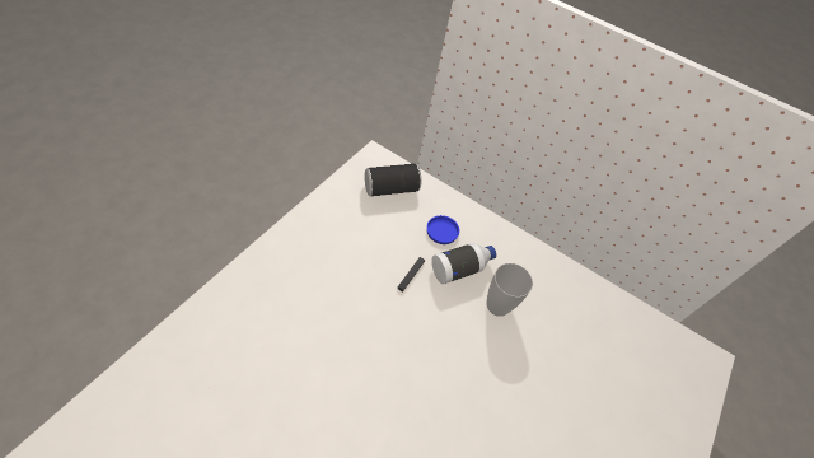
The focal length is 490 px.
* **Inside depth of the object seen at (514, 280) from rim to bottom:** 0.100 meters
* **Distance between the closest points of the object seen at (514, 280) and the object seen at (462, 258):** 0.042 meters
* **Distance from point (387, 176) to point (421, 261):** 0.211 meters
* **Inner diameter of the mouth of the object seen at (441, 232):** 0.070 meters
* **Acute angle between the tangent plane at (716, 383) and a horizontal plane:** 0°
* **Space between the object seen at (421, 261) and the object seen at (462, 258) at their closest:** 0.018 meters
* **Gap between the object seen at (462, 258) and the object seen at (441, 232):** 0.036 meters
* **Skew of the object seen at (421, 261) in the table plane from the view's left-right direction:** 59°
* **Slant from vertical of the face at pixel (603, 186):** 0°
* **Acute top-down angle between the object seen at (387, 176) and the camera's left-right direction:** 14°
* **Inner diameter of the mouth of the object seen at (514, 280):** 0.071 meters
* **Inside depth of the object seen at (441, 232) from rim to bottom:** 0.010 meters
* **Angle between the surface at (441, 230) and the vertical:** 89°
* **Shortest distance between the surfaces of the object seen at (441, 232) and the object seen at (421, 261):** 0.057 meters
